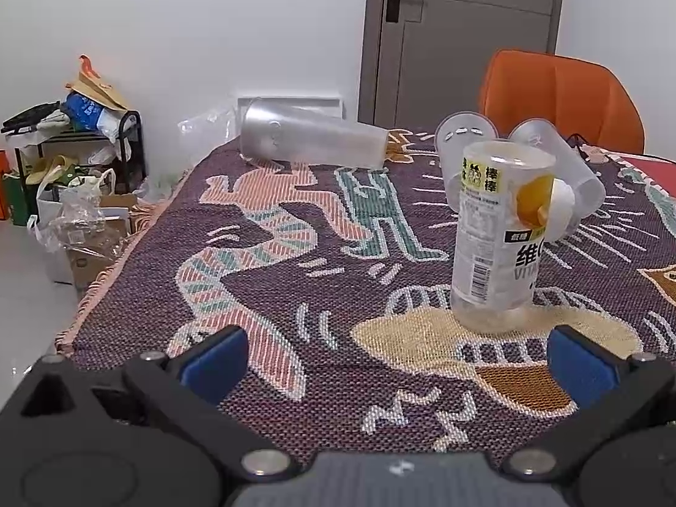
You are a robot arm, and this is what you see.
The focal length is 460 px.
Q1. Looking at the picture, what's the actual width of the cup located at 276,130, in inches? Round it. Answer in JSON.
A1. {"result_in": 3}

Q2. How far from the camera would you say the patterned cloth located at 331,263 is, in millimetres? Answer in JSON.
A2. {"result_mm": 381}

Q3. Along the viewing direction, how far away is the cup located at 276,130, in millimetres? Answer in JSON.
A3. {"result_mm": 552}

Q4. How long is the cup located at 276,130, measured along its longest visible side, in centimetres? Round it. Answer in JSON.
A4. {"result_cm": 19}

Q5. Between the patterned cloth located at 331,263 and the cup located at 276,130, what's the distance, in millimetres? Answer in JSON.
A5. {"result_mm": 247}

